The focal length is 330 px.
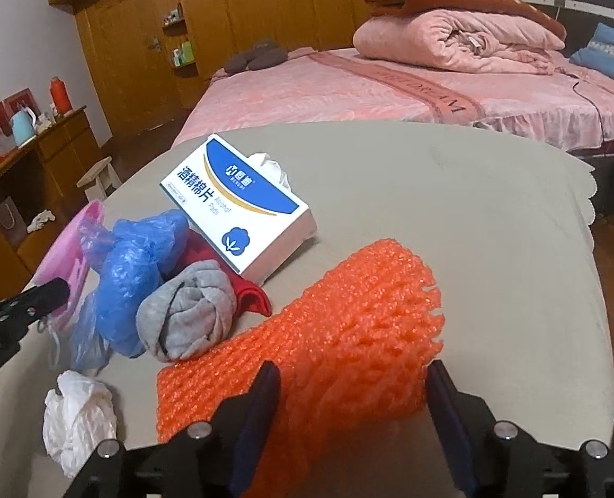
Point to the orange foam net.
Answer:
[330,340]

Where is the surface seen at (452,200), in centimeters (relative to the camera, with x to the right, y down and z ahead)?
(11.0, -4.0, 23.0)

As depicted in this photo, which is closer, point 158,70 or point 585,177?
point 585,177

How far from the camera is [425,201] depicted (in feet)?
0.770

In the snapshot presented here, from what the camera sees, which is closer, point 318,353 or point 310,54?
point 318,353

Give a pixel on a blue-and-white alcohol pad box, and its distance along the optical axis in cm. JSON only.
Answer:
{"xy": [240, 202], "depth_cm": 19.3}

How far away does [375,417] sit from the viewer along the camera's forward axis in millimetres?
103

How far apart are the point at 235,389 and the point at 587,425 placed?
0.161 m

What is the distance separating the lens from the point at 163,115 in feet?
10.443

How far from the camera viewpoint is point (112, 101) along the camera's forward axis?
116.03 inches

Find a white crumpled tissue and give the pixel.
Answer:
(78, 419)

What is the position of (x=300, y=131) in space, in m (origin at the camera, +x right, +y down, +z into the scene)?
(-0.012, -0.145, 0.384)

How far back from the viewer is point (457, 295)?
0.164 metres

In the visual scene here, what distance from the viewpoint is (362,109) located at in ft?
2.105

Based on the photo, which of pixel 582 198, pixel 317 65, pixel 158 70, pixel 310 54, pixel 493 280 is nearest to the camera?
pixel 493 280

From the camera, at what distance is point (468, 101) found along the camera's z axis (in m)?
0.645

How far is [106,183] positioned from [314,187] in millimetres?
2042

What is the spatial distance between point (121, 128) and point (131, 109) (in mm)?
254

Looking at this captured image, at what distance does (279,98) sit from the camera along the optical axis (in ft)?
2.694

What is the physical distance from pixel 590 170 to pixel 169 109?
3.749 metres

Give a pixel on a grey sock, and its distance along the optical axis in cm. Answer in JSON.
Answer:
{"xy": [187, 313], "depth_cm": 14.9}
